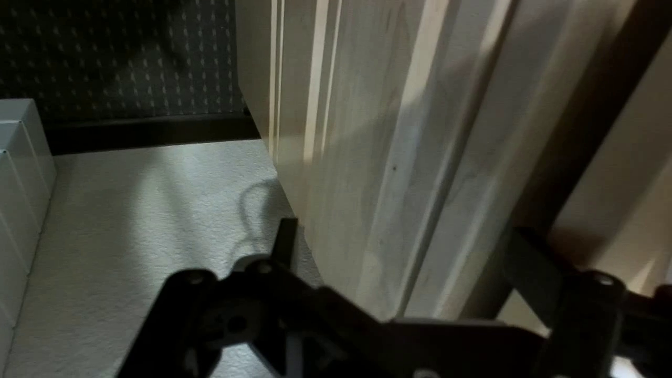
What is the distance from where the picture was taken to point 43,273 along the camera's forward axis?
0.480 metres

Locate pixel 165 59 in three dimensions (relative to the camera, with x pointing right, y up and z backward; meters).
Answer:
(-0.322, 0.248, -0.728)

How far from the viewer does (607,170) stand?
127 millimetres

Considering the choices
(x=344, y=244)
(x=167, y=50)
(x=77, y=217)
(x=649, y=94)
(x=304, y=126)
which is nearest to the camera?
(x=649, y=94)

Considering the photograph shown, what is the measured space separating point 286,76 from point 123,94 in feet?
1.669

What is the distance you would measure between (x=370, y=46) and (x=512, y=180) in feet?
0.391

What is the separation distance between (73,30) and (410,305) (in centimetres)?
73.4

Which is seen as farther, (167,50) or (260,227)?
(167,50)

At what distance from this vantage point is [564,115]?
13.2cm

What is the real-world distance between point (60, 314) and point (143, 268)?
3.93 inches

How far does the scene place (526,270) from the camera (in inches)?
5.68

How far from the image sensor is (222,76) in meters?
0.784

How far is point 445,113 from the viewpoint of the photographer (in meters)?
0.165

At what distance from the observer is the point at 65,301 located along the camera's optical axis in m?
0.454

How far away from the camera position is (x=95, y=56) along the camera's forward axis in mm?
686

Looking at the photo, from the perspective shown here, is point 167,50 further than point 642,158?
Yes

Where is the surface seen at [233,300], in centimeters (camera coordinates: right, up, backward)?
(-2.9, -3.1, -11.0)

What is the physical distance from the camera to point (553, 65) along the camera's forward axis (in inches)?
4.68

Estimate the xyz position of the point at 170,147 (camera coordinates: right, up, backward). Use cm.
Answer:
(-32.7, 8.5, -76.3)

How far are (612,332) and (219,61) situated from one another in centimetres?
79.3

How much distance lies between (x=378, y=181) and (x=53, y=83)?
723mm

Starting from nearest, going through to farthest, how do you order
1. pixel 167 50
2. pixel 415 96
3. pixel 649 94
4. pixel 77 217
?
pixel 649 94 → pixel 415 96 → pixel 77 217 → pixel 167 50

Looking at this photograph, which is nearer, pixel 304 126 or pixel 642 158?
pixel 642 158
